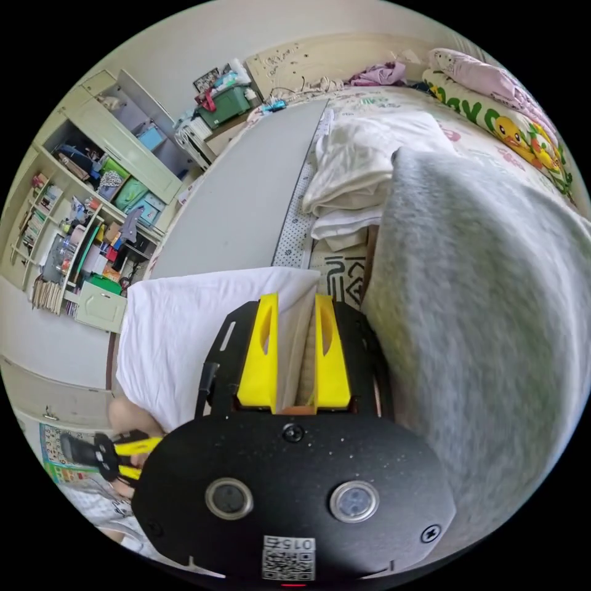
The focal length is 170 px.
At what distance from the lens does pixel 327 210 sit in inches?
10.19

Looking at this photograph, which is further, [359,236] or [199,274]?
[199,274]

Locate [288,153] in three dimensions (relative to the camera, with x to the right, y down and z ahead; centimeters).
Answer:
(-1.5, -43.4, 41.5)

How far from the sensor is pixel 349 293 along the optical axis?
0.220m

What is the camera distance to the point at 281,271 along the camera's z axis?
0.259 metres

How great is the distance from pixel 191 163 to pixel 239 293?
124.37 inches

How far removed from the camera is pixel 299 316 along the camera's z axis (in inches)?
8.98

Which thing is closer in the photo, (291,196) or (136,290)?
(291,196)

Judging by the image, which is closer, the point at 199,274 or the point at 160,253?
the point at 199,274

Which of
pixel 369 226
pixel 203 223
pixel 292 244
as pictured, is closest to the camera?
pixel 369 226

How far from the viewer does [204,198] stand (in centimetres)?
50.2

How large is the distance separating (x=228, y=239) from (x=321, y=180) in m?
0.221

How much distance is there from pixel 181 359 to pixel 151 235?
2369 millimetres

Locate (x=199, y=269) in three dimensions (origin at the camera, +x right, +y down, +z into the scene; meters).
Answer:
(-0.207, -0.064, 0.349)

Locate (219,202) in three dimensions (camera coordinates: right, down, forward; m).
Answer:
(-0.216, -0.280, 0.435)

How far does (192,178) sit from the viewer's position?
2.119m

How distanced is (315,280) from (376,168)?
0.169 metres

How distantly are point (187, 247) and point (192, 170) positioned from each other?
9.482ft

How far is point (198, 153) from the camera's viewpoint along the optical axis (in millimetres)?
1467

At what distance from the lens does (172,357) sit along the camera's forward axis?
296 mm

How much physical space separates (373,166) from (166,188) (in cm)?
285.9

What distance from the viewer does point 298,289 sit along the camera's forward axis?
24.0 centimetres

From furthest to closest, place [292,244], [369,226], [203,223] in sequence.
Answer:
[203,223] → [292,244] → [369,226]
